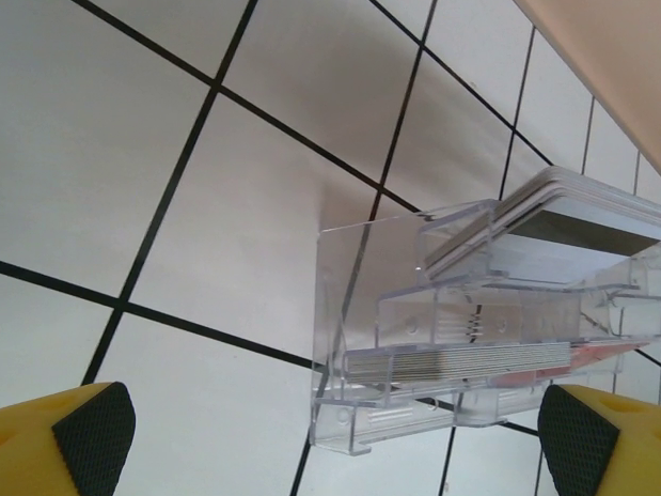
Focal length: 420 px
In this picture, how far from the camera is the surface at [488, 231] in centimetres? Format: JSON
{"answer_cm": 12.9}
Of the surface at [503, 398] and the surface at [75, 207], which sits deeper in the scene? Format: JSON
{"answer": "surface at [503, 398]"}
How far is the surface at [647, 172] from me, looking through this camera in centimetres? Format: JSON
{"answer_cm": 43.9}
how far away is the surface at [453, 312] from the camera in this shot
[centimetres] Format: JSON
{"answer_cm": 15.3}
How long would a straight line from the surface at [75, 207] to the surface at [566, 43] be in centimetres? Format: JSON
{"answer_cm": 39.9}
Quick one: the surface at [21, 150] nearer the lens than the surface at [566, 43]? Format: JSON
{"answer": true}
Estimate the real-world distance between the surface at [488, 231] and the surface at [21, 150]. [centimetres] Format: JSON
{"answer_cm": 15.7}
